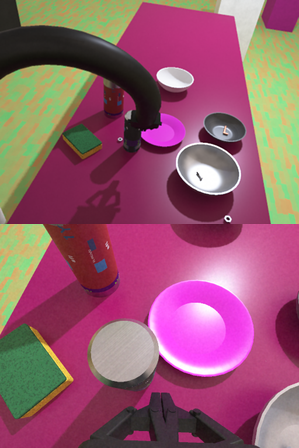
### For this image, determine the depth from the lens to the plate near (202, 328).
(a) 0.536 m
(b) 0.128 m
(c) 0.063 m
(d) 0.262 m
d

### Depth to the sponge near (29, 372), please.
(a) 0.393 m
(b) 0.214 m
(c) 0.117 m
b

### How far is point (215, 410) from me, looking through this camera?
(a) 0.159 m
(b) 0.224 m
b

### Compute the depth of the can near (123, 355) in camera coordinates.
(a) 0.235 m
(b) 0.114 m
b

